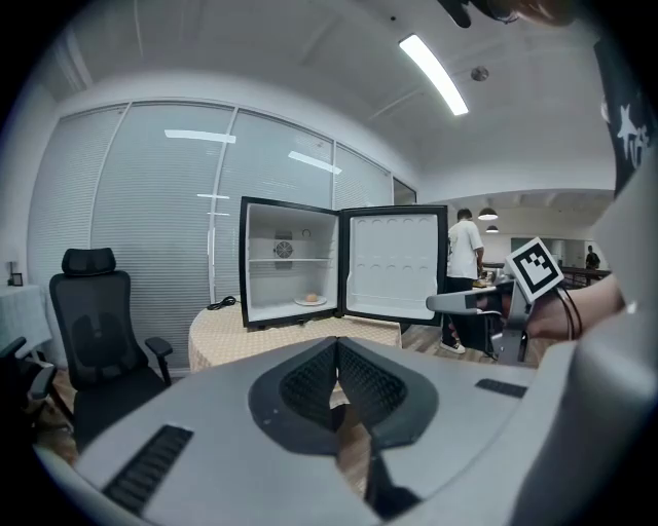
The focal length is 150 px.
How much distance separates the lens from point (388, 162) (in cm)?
215.4

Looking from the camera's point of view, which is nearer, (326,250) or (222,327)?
(222,327)

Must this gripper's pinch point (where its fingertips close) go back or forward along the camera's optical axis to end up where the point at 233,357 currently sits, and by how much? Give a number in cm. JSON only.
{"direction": "forward", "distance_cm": 24.9}

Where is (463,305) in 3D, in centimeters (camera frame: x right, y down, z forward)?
(17.5, 5.8, 16.5)

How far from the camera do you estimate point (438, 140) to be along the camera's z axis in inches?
89.51

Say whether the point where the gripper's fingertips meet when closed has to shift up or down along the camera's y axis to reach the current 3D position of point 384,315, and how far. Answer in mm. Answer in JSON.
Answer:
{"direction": "down", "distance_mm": 150}

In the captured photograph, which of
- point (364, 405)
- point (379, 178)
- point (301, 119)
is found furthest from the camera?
point (379, 178)

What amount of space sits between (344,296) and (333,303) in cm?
9.6

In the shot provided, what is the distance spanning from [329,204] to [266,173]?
0.694 meters

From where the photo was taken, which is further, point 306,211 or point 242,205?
point 306,211

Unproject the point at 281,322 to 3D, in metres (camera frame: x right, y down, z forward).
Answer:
(-0.191, 0.233, 0.565)

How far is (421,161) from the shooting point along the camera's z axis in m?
2.672

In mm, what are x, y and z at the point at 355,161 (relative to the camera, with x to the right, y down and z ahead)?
(316, -1291, 1773)

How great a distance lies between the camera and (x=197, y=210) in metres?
0.925

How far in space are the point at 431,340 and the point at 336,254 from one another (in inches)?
73.86

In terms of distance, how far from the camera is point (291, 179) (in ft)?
4.362

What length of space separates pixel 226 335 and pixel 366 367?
23.06 inches

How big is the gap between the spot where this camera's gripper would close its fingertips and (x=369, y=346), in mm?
25

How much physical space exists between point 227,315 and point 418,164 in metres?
3.932

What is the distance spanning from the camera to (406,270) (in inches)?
21.70

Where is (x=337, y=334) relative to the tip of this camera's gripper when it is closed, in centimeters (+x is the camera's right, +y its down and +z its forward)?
(1.8, 21.3, 43.0)

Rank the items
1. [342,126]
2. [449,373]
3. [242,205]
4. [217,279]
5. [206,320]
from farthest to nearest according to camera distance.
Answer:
1. [342,126]
2. [217,279]
3. [206,320]
4. [242,205]
5. [449,373]

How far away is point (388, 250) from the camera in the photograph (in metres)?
0.579

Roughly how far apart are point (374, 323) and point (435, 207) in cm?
52.5

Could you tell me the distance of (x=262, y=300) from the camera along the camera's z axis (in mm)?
713

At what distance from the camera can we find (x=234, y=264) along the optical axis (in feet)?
3.669
